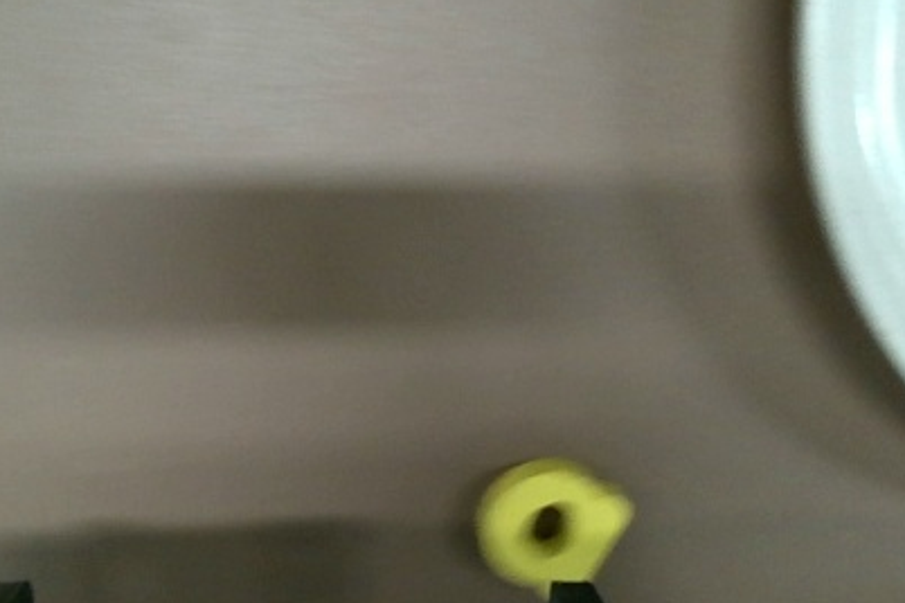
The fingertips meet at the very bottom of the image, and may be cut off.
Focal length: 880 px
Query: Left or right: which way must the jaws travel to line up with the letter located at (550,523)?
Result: I'm going with right.
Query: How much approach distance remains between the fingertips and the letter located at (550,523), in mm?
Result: Roughly 20 mm.
